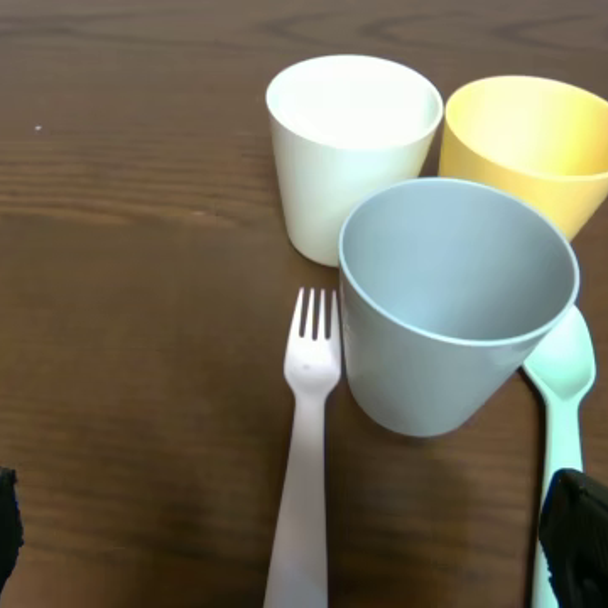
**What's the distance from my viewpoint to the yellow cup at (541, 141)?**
~25.7 centimeters.

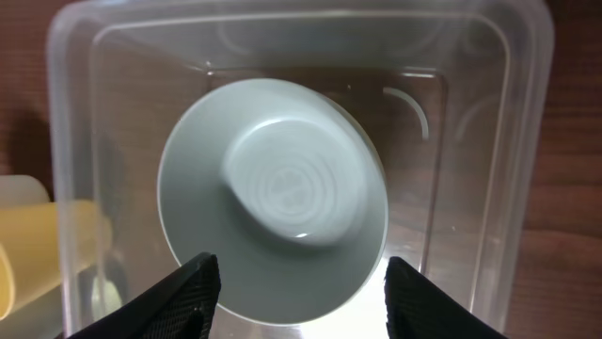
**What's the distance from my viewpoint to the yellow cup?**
~19.6 centimeters.

